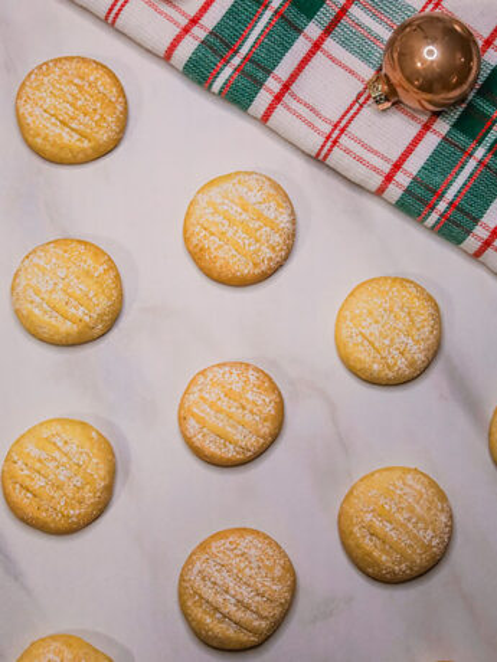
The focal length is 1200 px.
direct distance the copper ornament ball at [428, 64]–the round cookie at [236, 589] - 22 centimeters.
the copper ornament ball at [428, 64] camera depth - 46 centimeters.
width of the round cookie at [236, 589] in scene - 5 centimeters.
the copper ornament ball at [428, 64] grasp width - 4 centimeters.
